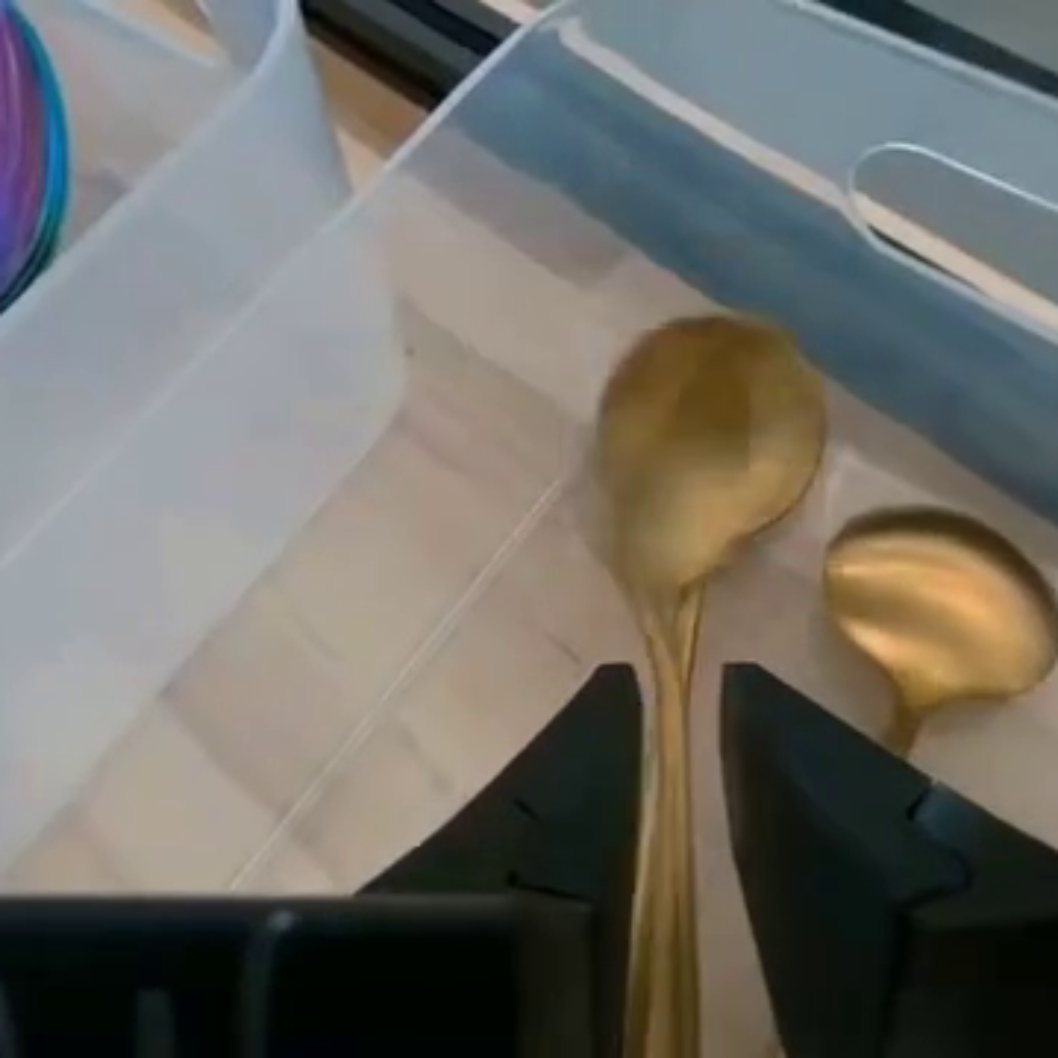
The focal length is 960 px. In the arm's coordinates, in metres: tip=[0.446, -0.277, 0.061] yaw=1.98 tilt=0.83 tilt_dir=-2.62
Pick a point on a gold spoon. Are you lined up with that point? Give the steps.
Gold spoon: at (692, 504)
Going straight down, the gripper lands at: (704, 794)
Offset right in the picture: about 0.001 m
Offset up in the picture: about 0.044 m
Picture right, in the arm's axes = (cos(yaw), sin(yaw)) = (cos(1.98), sin(1.98)) = (-0.398, 0.917)
Picture up, in the arm's axes = (-sin(yaw), cos(yaw)) = (-0.917, -0.398)
Move = offset right * picture right + offset up * picture up = 0.001 * (-0.398, 0.917) + 0.044 * (-0.917, -0.398) = (-0.041, -0.017) m
New position = tip + move = (0.446, -0.277) + (-0.041, -0.017) = (0.405, -0.294) m
Distance to move = sqrt((-0.041)^2 + (-0.017)^2) = 0.044 m
Lined up (within 0.02 m)? 0.044 >= 0.02, so no
